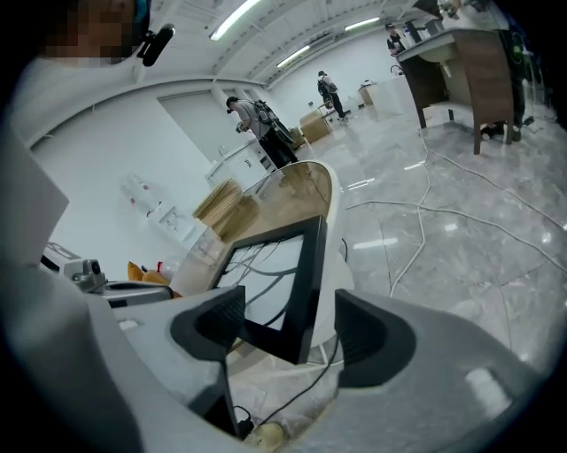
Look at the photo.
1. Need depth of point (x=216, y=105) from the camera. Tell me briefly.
Depth: 2.36 m.
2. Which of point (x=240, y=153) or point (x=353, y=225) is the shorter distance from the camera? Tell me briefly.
Point (x=353, y=225) is closest.
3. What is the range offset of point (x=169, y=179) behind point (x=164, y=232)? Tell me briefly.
0.30 m.
